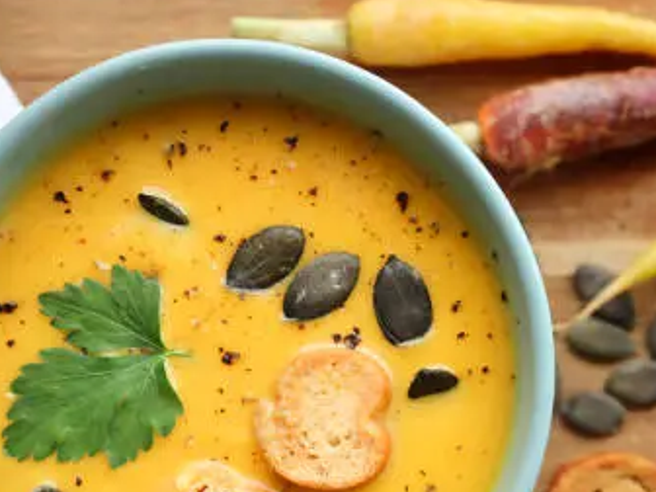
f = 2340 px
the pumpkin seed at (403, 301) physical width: 1 centimetre
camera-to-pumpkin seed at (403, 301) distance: 42 centimetres
